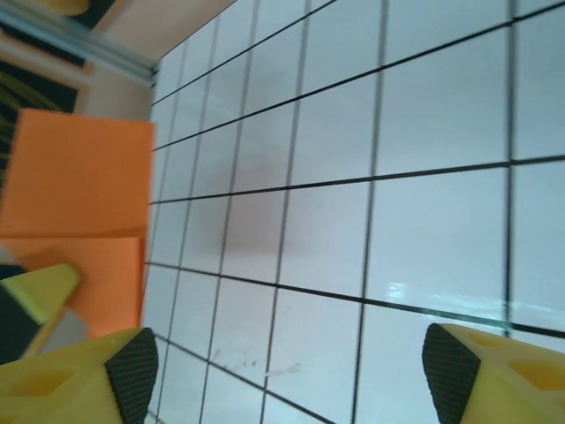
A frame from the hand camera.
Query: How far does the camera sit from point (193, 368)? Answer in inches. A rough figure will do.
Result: 17 inches
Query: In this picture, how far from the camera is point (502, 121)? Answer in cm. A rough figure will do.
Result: 23 centimeters
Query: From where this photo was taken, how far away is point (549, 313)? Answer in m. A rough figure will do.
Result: 0.19 meters
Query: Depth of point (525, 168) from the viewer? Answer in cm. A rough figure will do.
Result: 21 centimeters
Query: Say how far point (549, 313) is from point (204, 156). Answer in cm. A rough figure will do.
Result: 43 centimeters
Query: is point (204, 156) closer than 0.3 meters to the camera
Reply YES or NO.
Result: NO
